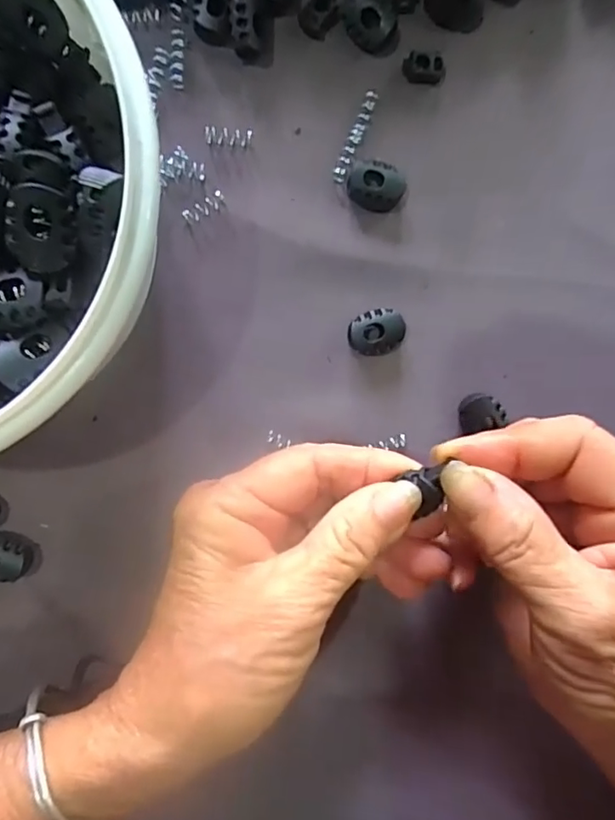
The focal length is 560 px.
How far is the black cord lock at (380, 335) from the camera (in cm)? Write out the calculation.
Edge pixels: (347, 331), (406, 331)
True span: about 2.3 cm
Apparent span = 406 - 347 = 59 px
Distance from the camera = focal length * true span / apparent span = 560 * 2.3 / 59 = 21.8 cm
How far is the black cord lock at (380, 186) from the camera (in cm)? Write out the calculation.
Edge pixels: (346, 186), (407, 186)
True span: about 2.4 cm
Apparent span = 407 - 346 = 61 px
Distance from the camera = focal length * true span / apparent span = 560 * 2.4 / 61 = 22.0 cm
